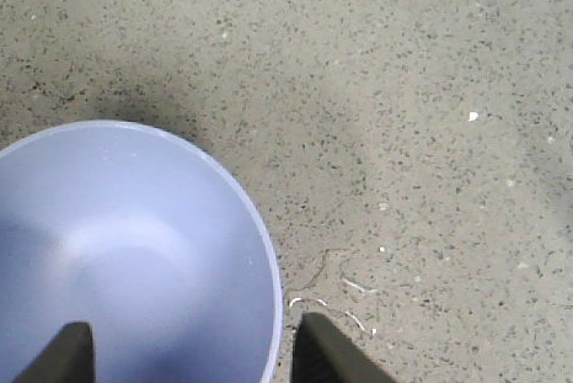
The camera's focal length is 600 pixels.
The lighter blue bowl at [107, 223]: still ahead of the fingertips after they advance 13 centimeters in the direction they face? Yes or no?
yes
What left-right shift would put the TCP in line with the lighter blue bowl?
left by 4.4 centimeters
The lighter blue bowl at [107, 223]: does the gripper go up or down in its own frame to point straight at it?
down
